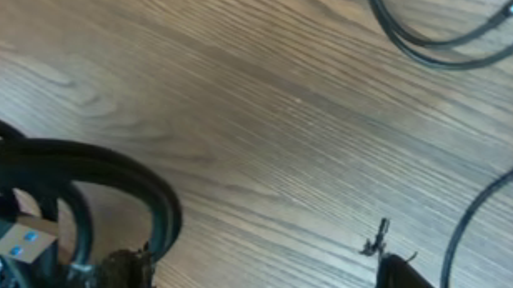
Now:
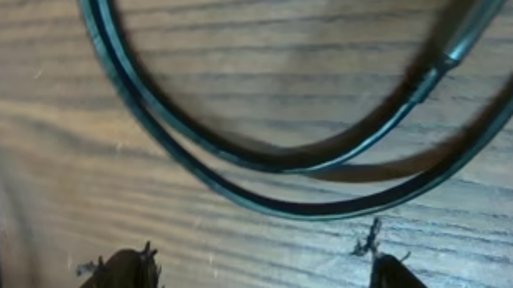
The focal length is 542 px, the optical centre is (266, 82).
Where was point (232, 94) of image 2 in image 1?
[412, 8]
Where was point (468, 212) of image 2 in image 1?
[497, 84]
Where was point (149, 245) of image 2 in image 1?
[342, 69]
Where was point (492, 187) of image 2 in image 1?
[510, 75]
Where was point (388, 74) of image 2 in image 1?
[483, 16]
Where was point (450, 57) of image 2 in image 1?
[510, 13]
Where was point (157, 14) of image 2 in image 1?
out of view
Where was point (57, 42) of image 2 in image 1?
out of view
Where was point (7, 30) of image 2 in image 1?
out of view
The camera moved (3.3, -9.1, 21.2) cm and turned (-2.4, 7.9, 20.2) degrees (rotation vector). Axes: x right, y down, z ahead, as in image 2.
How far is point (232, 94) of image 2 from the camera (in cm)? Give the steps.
Match in image 1: (412, 8)
Lens distortion: small
Without the rotation = (412, 8) rotated by (2.4, -7.9, -20.2) degrees = (299, -45)
Disparity in y = -45 − 94 = -139 px
Pixels from centre = -45 − 82 = -127 px
Depth = (focal length × move down − pixels from centre × move ahead) ÷ disparity = (542 × (-9.1) − (-127) × 21.2) ÷ (-139) = (-4932.2 − (-2692.4)) ÷ (-139) = -2239.8 ÷ (-139) = 16.1 cm
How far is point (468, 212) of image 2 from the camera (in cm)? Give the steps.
Match in image 1: (497, 84)
Lens distortion: small
Without the rotation = (497, 84) rotated by (2.4, -7.9, -20.2) degrees = (399, -2)
Disparity in y = -2 − 212 = -214 px
Pixels from centre = -2 − 82 = -84 px
Depth = (focal length × move down − pixels from centre × move ahead) ÷ disparity = (542 × (-9.1) − (-84) × 21.2) ÷ (-214) = (-4932.2 − (-1780.8)) ÷ (-214) = -3151.4 ÷ (-214) = 14.7 cm
